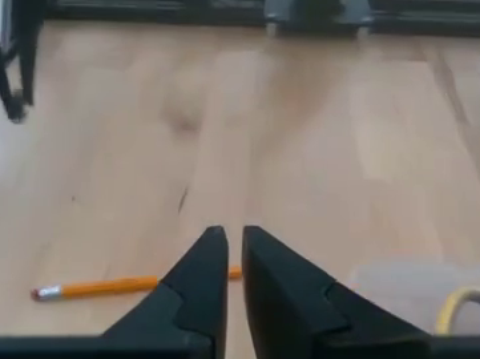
Ignoring sideways offset, the orange pencil is ahead of the fingertips along the gripper's pointing direction by 5.9 inches.
The end effector points straight at the yellow-handled scissors after shifting 5.8 inches to the right and 3.9 inches down.
From the hand's current position, the orange pencil is to the left.
Relative to where the jaws point in the wrist view, the orange pencil is 4.5 inches down.
Seen from the camera, the yellow-handled scissors lie at a depth of 10.0 inches.
